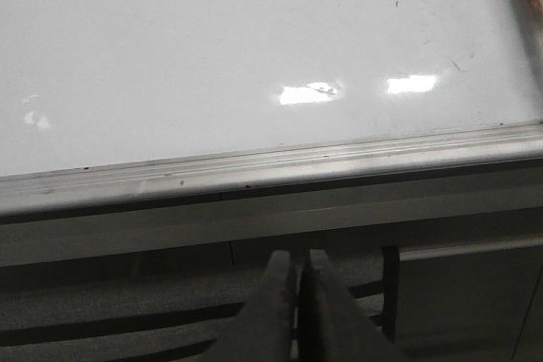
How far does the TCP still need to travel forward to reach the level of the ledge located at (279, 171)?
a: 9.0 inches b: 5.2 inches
b: 5.2 inches
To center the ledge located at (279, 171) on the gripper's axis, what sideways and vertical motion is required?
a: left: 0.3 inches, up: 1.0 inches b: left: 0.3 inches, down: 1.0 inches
b: left: 0.3 inches, down: 1.0 inches
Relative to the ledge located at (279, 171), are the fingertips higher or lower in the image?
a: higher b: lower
b: lower
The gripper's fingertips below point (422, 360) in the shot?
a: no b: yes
a: no
